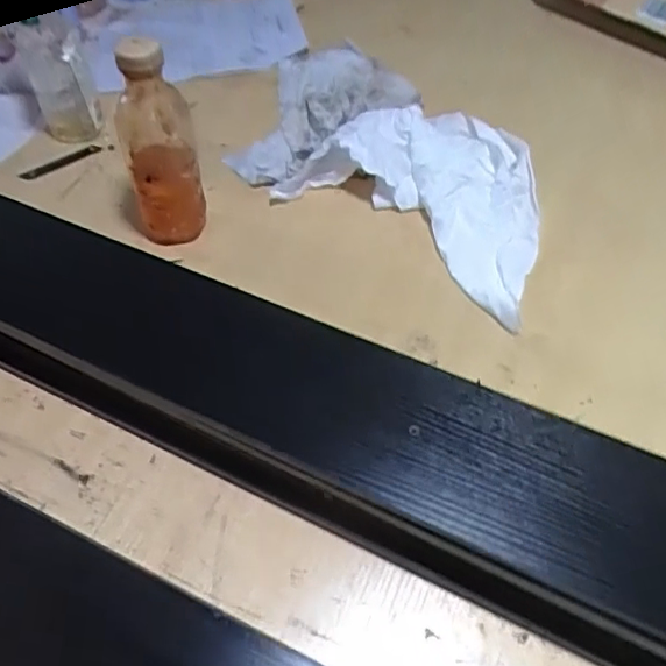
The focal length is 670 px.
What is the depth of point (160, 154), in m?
0.62
